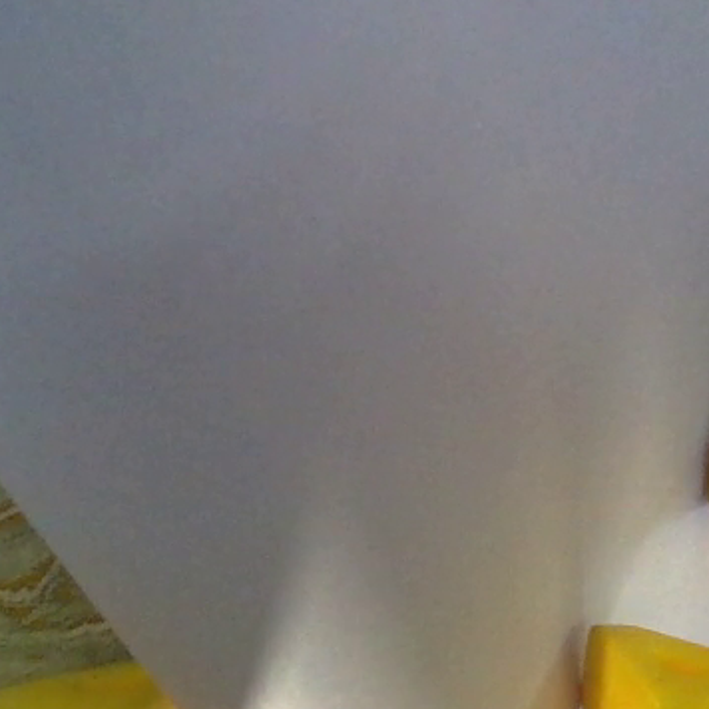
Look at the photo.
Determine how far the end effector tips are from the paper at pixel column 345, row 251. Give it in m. It measures 0.054 metres.
